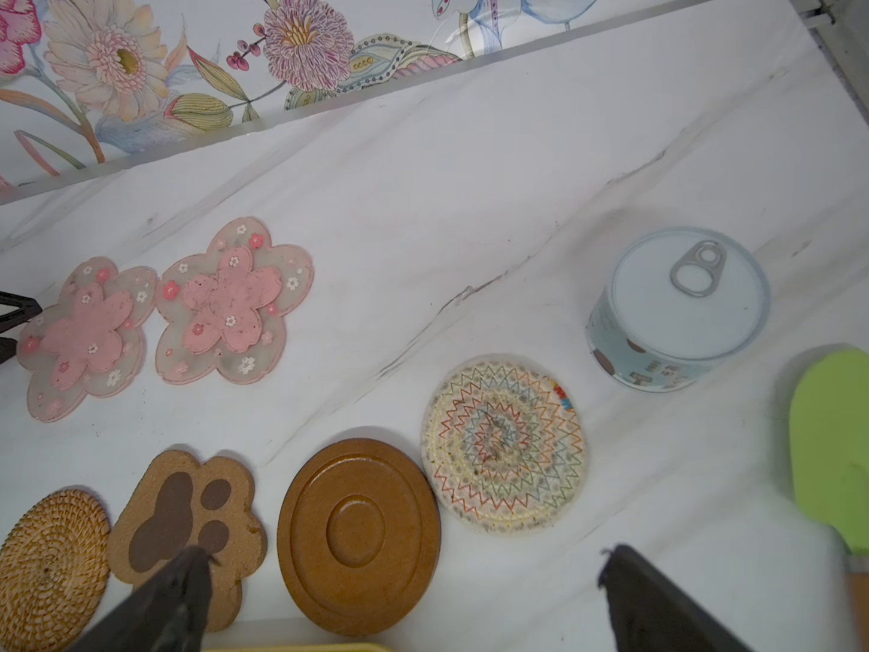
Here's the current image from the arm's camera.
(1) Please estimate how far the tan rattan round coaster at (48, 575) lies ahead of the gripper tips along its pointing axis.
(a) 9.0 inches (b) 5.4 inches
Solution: b
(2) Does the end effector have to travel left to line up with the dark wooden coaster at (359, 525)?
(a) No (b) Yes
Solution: b
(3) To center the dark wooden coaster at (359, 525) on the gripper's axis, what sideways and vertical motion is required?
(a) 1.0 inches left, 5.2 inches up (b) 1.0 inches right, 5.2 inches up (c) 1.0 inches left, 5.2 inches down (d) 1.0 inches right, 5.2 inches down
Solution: c
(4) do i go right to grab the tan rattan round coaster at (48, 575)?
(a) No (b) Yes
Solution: a
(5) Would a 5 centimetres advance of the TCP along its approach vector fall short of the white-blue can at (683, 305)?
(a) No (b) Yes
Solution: b
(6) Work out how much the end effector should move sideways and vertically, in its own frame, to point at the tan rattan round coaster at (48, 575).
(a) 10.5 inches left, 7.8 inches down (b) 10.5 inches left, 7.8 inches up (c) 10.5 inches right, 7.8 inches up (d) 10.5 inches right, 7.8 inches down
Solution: a
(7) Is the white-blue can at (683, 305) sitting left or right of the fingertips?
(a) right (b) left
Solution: a
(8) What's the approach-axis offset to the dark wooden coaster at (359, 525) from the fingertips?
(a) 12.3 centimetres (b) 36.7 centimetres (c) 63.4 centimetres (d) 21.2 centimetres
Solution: a
